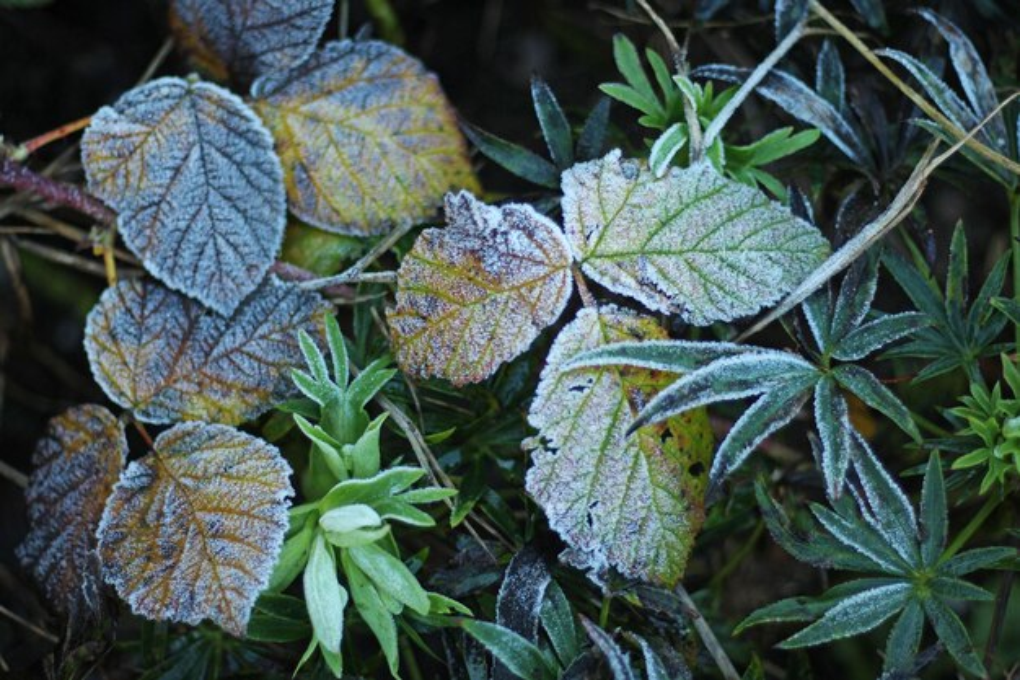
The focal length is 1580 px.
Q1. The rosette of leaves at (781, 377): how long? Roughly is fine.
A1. roughly 71 mm

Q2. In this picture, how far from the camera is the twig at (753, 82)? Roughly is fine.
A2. roughly 337 mm

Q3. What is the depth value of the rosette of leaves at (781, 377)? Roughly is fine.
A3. roughly 311 mm

